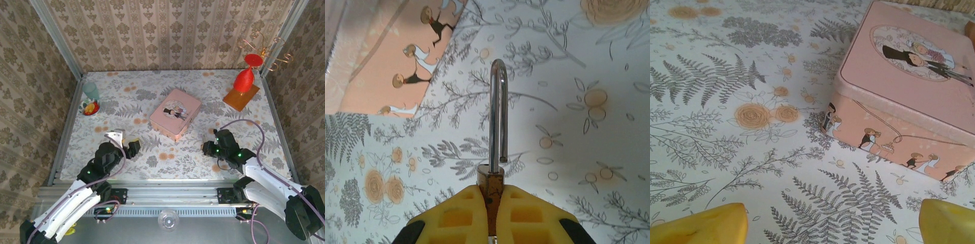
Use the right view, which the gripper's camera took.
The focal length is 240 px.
jaw tip to the pink box seen at (918, 97) distance	18.5 centimetres
